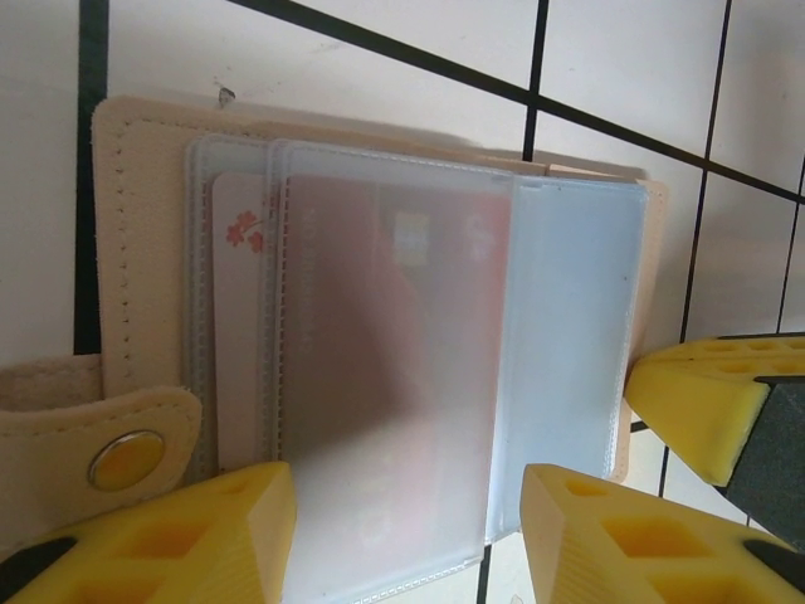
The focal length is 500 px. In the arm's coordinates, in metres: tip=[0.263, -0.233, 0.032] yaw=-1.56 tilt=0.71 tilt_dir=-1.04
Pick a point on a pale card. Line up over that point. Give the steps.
Pale card: pixel (239, 290)
Going straight down, the gripper lands at: (367, 459)
Offset right in the picture ~ -0.026 m
Offset up in the picture ~ 0.037 m
Picture right, in the arm's axes = (cos(yaw), sin(yaw)) = (cos(-1.56), sin(-1.56)) = (0.011, -1.000)
Picture up, in the arm's axes = (-sin(yaw), cos(yaw)) = (1.000, 0.011)
Move = offset right * picture right + offset up * picture up = -0.026 * (0.011, -1.000) + 0.037 * (1.000, 0.011) = (0.037, 0.026) m
Goal = tip + move = (0.263, -0.233) + (0.037, 0.026) = (0.300, -0.207) m
Distance to move = sqrt(0.037**2 + 0.026**2) = 0.045 m
Lined up before moving (within 0.02 m)? 0.045 >= 0.02, so no
